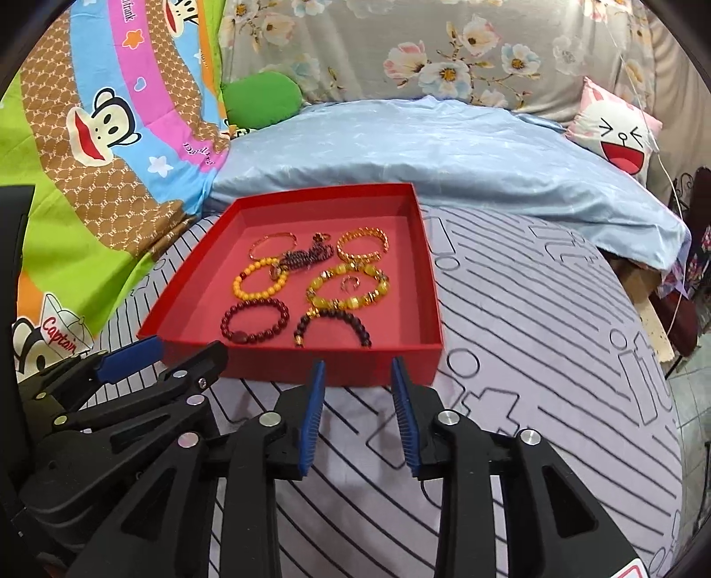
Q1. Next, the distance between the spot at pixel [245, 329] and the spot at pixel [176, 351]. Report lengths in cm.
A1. It's about 7.1 cm.

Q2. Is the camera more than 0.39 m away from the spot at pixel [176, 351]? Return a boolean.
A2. false

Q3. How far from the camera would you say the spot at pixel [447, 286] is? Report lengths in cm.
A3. Roughly 25.3 cm from the viewpoint.

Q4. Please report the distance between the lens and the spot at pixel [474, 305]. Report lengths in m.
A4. Around 0.233 m.

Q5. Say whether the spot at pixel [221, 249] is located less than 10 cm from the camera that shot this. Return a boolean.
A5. false

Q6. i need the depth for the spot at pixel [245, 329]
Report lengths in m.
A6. The depth is 0.240 m.

